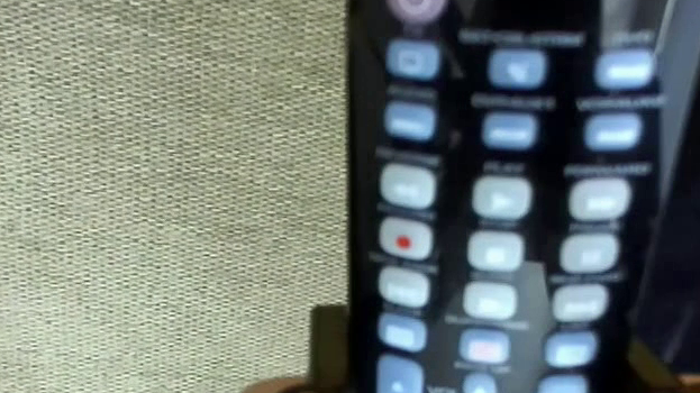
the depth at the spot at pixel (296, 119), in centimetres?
37.2
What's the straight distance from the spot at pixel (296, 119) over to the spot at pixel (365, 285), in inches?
9.4
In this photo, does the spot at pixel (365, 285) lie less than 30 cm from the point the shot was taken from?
Yes.
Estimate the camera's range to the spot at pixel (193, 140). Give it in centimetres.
36.6
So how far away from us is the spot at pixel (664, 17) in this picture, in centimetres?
11.5
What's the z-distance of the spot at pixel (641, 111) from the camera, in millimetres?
121
